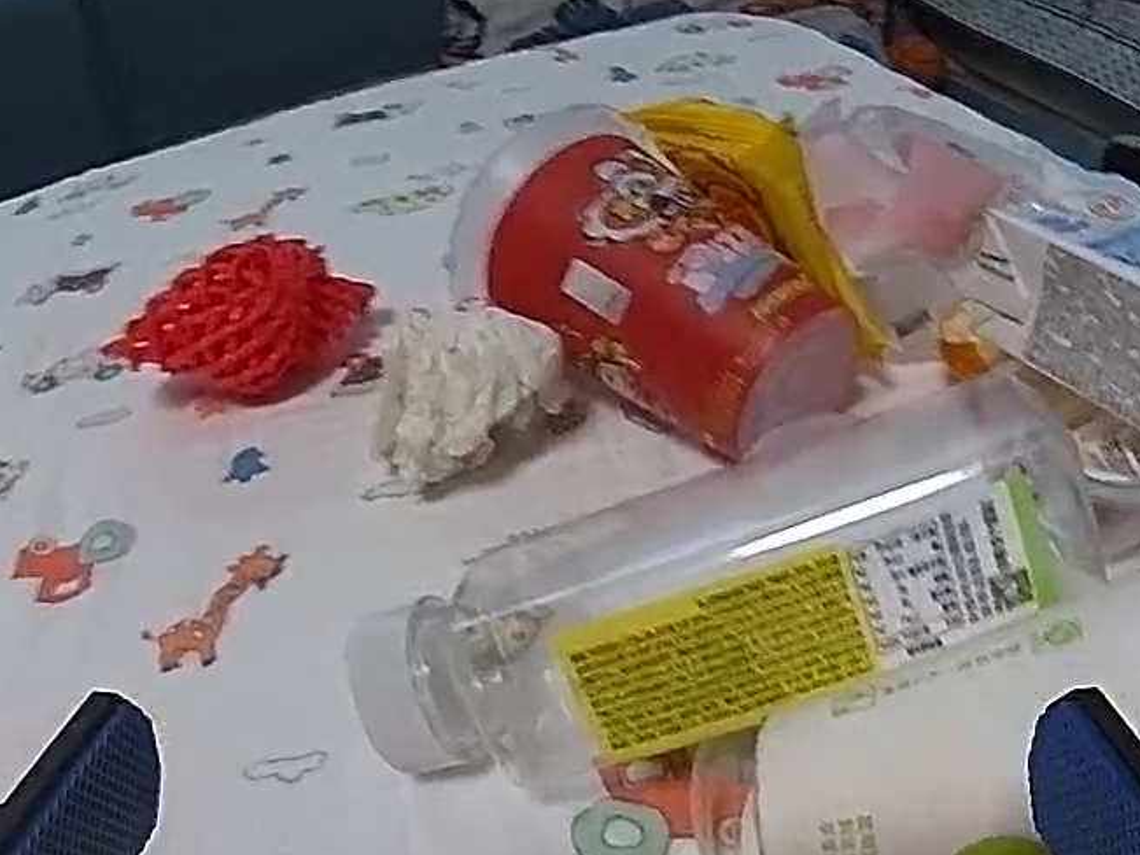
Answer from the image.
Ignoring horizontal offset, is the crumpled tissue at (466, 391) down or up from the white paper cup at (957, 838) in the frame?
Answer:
Up.
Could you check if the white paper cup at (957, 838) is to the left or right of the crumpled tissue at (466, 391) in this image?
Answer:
Right.
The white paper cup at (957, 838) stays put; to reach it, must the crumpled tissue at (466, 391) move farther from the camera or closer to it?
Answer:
Closer.
